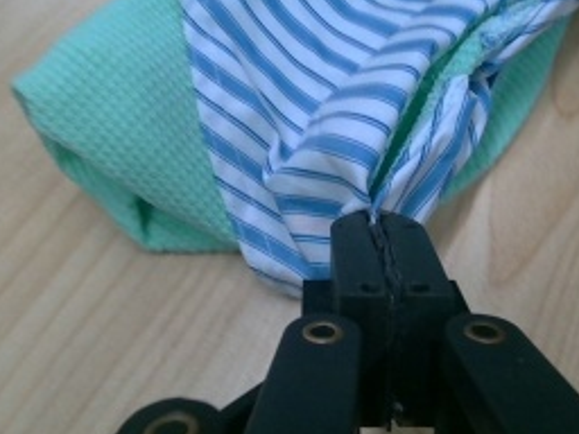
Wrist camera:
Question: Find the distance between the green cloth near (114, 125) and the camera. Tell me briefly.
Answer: The z-distance from the camera to the green cloth near (114, 125) is 13.0 cm.

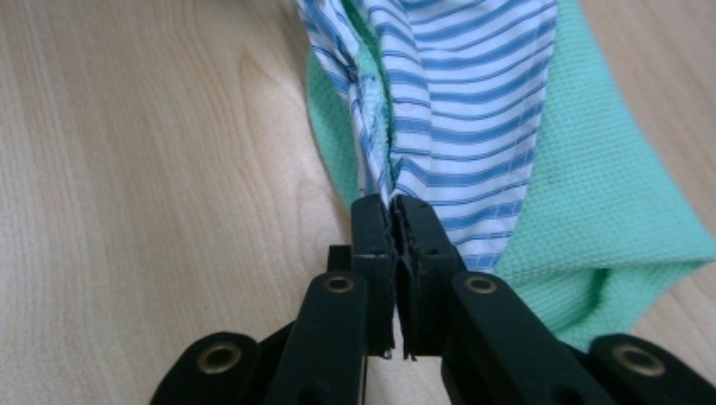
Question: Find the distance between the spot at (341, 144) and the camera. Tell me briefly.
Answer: The z-distance from the camera to the spot at (341, 144) is 13.3 cm.

